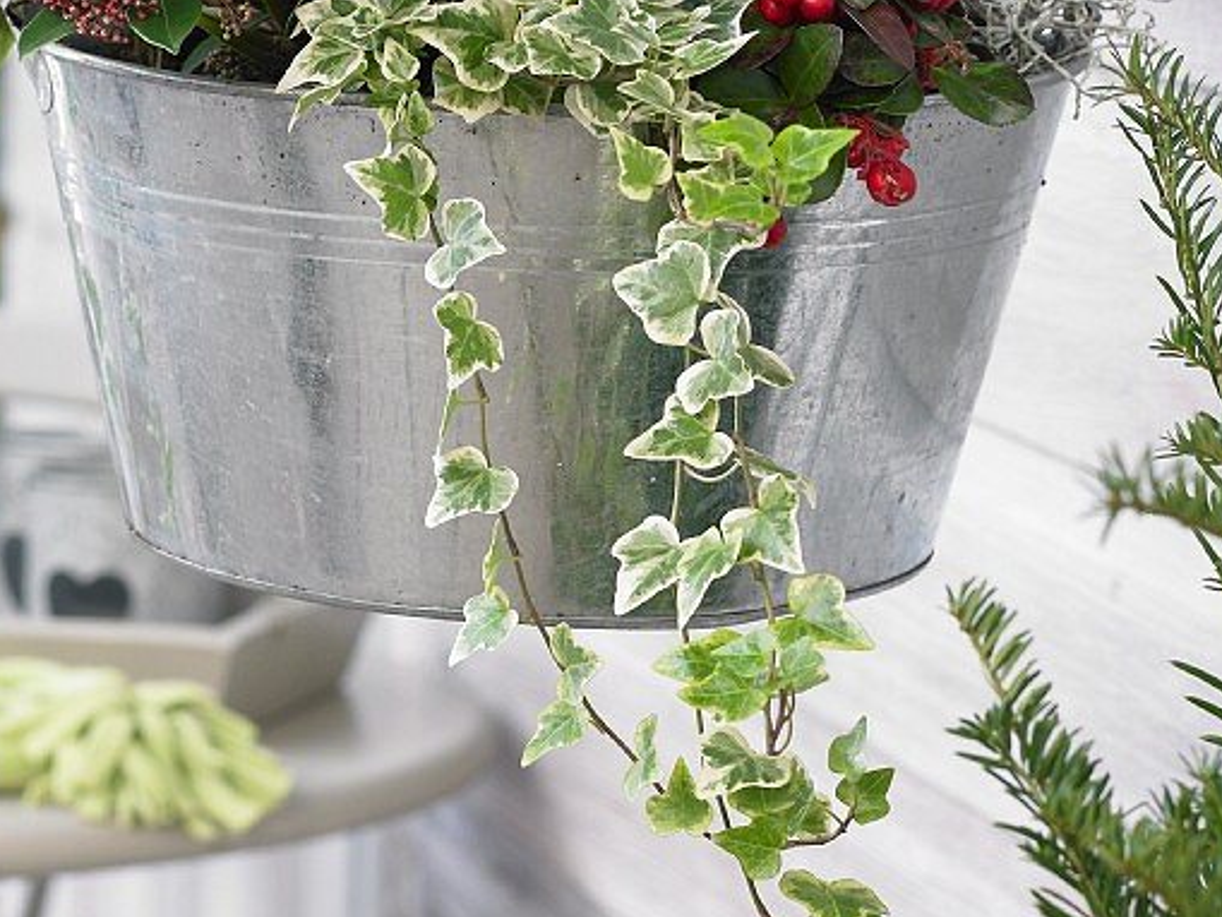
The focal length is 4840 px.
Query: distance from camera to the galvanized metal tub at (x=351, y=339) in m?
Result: 1.5
